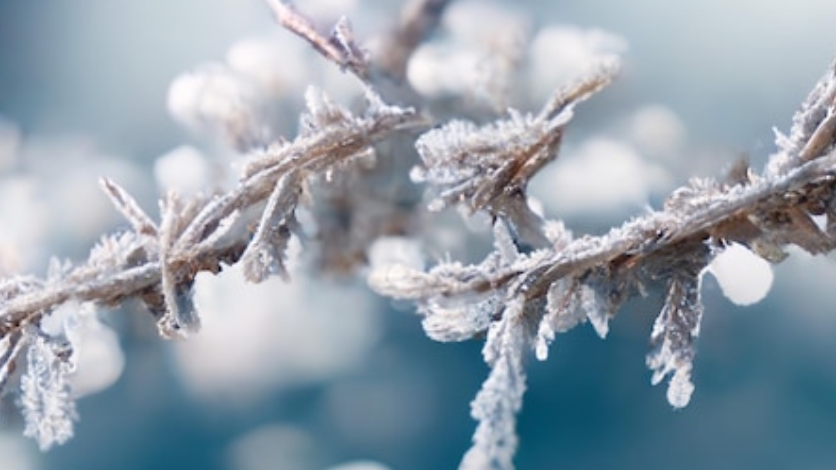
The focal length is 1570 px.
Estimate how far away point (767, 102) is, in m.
0.172
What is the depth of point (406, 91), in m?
0.177
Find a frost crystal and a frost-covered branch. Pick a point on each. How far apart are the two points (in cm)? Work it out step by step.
Frost crystal: pixel (676, 336), depth ≈ 15.9 cm
Frost-covered branch: pixel (112, 278), depth ≈ 17.4 cm
Gap across the image ≈ 5.9 cm
Depth gap = 17.4 - 15.9 = 1.5 cm
Distance = √(gap across the image² + depth gap²) = √(5.9² + 1.5²) = 6.1 cm
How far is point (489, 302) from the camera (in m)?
0.160
